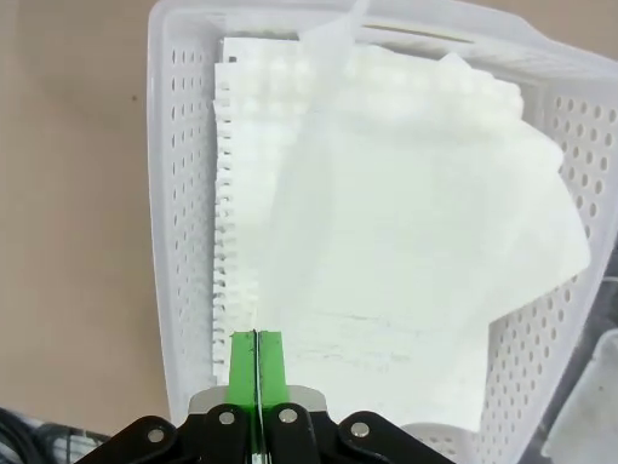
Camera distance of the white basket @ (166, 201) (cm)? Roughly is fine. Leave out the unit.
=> 18
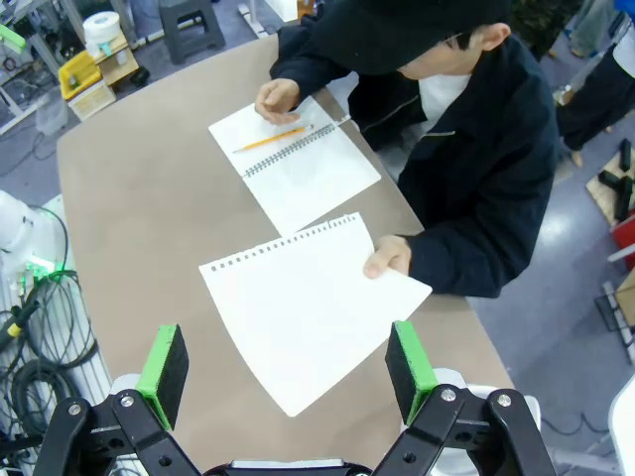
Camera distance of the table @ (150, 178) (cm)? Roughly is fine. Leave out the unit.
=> 67
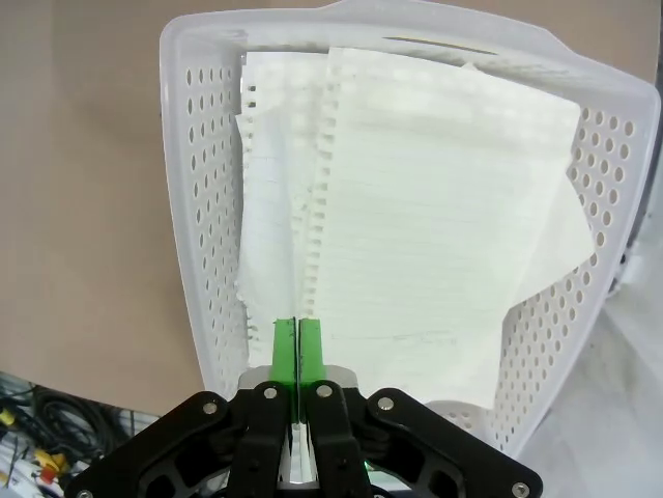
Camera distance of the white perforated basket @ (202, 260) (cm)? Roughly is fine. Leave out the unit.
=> 17
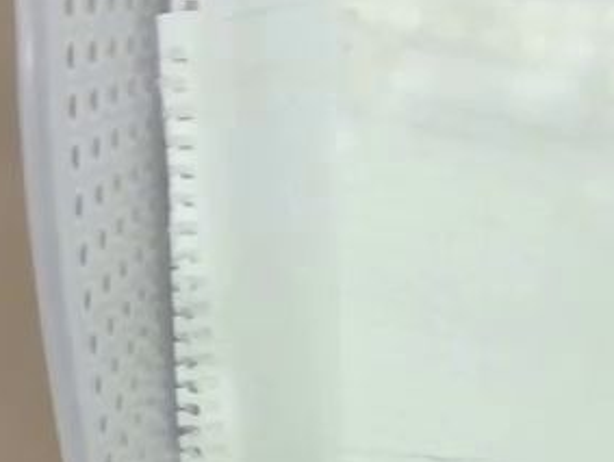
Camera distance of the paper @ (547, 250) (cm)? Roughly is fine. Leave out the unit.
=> 22
